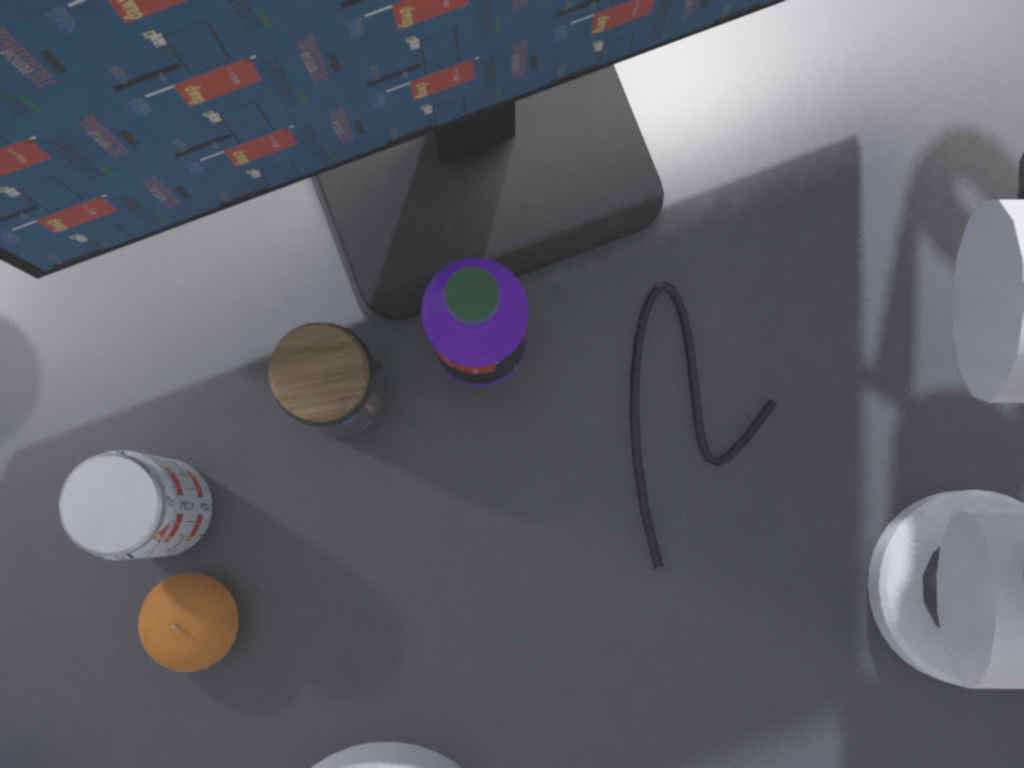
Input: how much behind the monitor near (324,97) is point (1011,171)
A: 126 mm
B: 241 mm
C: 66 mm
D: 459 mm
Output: B
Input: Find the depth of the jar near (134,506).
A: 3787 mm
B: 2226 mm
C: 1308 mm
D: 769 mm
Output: D
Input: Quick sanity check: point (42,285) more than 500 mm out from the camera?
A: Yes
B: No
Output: A
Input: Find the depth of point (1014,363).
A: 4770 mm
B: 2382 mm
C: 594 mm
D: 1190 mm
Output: C
